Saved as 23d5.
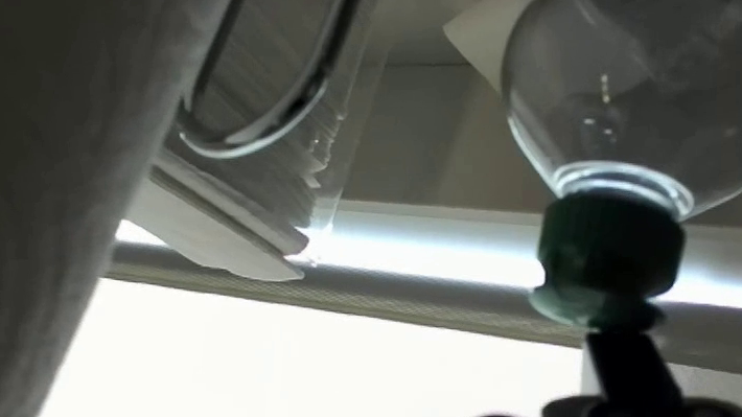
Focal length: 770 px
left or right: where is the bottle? Right.
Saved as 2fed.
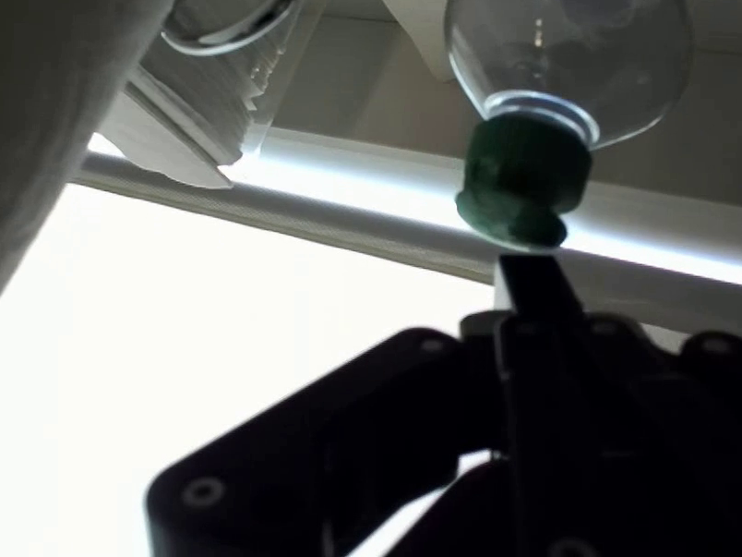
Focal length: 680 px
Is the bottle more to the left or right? Right.
